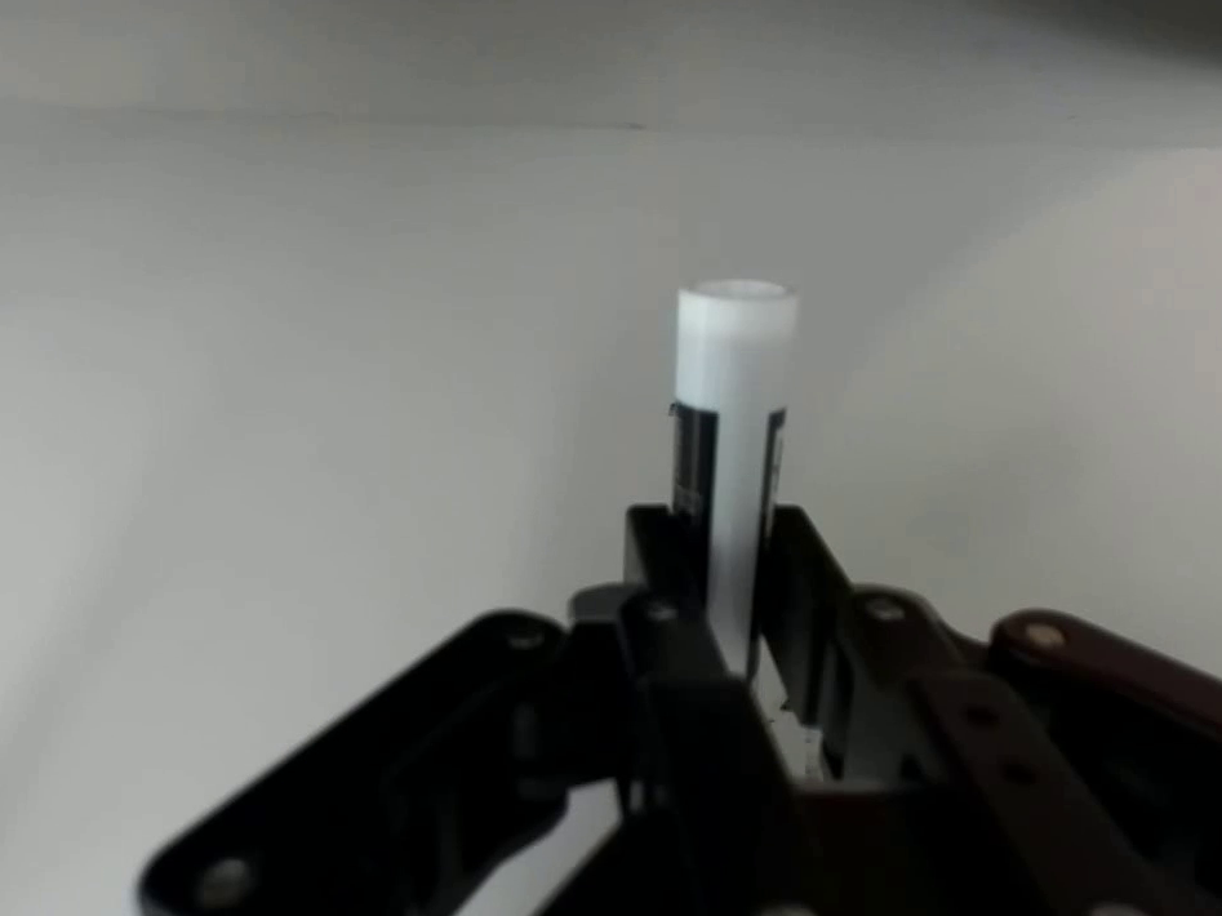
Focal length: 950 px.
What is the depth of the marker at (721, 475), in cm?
14.6
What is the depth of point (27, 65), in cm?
63.5
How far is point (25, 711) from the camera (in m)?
0.232
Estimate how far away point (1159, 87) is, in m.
0.587
